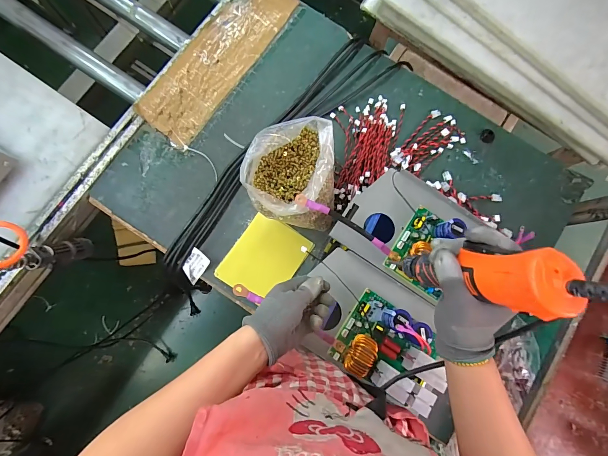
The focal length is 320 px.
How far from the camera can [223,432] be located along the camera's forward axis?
233 millimetres

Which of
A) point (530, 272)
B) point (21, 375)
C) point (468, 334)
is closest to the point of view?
point (530, 272)

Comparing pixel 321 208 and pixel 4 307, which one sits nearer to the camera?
pixel 321 208

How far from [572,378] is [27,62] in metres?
2.188

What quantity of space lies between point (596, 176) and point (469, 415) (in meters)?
1.789

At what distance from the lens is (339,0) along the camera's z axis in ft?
4.937

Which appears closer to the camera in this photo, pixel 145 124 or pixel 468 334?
pixel 468 334

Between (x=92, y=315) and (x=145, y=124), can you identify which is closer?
(x=145, y=124)

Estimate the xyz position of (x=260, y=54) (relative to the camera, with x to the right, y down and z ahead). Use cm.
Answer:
(-9.2, -36.5, 67.5)

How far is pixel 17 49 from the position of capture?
55.50 inches

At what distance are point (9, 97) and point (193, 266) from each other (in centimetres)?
49.0

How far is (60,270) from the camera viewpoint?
1211 mm

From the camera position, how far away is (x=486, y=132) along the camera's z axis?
667 millimetres

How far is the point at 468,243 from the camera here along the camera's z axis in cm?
30.5

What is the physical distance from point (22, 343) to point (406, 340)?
144.8cm

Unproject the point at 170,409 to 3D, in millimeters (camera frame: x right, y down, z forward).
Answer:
(-135, 184, 324)

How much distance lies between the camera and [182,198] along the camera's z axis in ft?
2.038

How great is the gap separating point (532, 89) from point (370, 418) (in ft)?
2.086

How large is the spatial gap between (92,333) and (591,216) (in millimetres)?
1633

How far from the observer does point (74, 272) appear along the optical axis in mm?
1221

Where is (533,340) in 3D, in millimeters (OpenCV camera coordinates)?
(704, 344, 983)

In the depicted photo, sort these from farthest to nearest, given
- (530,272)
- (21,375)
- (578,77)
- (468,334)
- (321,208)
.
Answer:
(21,375) → (578,77) → (321,208) → (468,334) → (530,272)

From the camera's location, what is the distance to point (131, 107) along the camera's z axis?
0.622 m
